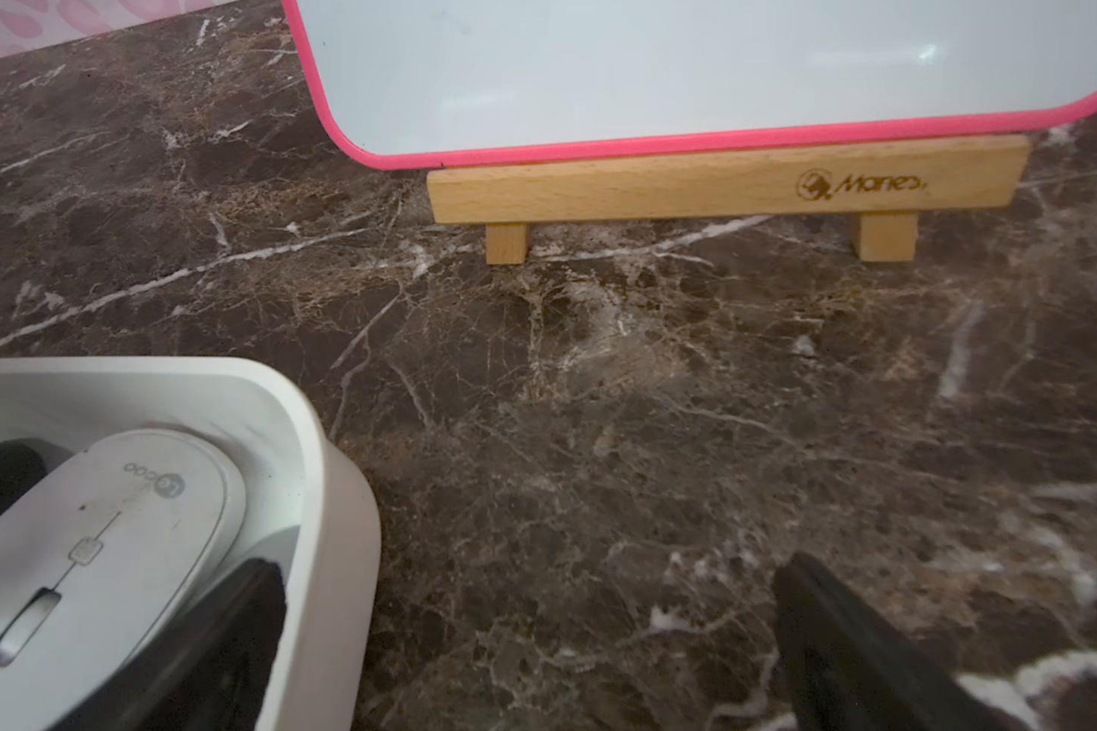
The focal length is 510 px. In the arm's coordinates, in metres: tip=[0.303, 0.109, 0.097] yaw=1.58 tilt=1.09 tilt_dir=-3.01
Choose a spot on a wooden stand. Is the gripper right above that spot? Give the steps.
Wooden stand: at (889, 179)
Spot straight below the gripper: (580, 628)
Gap right in the picture ≈ 0.112 m
Gap up in the picture ≈ 0.108 m
Picture right, in the arm's axes = (cos(yaw), sin(yaw)) = (cos(1.58), sin(1.58)) = (-0.009, 1.000)
Picture up, in the arm's axes = (-sin(yaw), cos(yaw)) = (-1.000, -0.009)
Move = gap right × picture right + gap up × picture up = 0.112 × (-0.009, 1.000) + 0.108 × (-1.000, -0.009) = (-0.109, 0.111) m
Target = tip + move = (0.303, 0.109) + (-0.109, 0.111) = (0.194, 0.220) m
Length of the move = √((-0.109)² + 0.111²) = 0.156 m
Lined up (within 0.02 m)? 0.156 ≥ 0.02, so no
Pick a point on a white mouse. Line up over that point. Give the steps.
White mouse: at (71, 581)
Spot straight below the gripper: (580, 628)
Gap right in the picture ≈ -0.145 m
Gap up in the picture ≈ 0.007 m
Picture right, in the arm's axes = (cos(yaw), sin(yaw)) = (cos(1.58), sin(1.58)) = (-0.009, 1.000)
Picture up, in the arm's axes = (-sin(yaw), cos(yaw)) = (-1.000, -0.009)
Move = gap right × picture right + gap up × picture up = -0.145 × (-0.009, 1.000) + 0.007 × (-1.000, -0.009) = (-0.006, -0.145) m
Target = tip + move = (0.303, 0.109) + (-0.006, -0.145) = (0.297, -0.036) m
Length of the move = √((-0.006)² + (-0.145)²) = 0.145 m
Already lined up (within 0.02 m)? 0.145 ≥ 0.02, so no
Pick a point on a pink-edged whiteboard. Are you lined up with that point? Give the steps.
Pink-edged whiteboard: at (548, 1)
Spot straight below the gripper: (580, 628)
Gap right in the picture ≈ 0.012 m (measured in the arm's xy plane; from this camera angle, the point appears left of the landing spot)
Gap up in the picture ≈ 0.162 m
Picture right, in the arm's axes = (cos(yaw), sin(yaw)) = (cos(1.58), sin(1.58)) = (-0.009, 1.000)
Picture up, in the arm's axes = (-sin(yaw), cos(yaw)) = (-1.000, -0.009)
Move = gap right × picture right + gap up × picture up = 0.012 × (-0.009, 1.000) + 0.162 × (-1.000, -0.009) = (-0.162, 0.011) m
Target = tip + move = (0.303, 0.109) + (-0.162, 0.011) = (0.141, 0.120) m
Length of the move = √((-0.162)² + 0.011²) = 0.162 m
Lined up (within 0.02 m)? 0.162 ≥ 0.02, so no
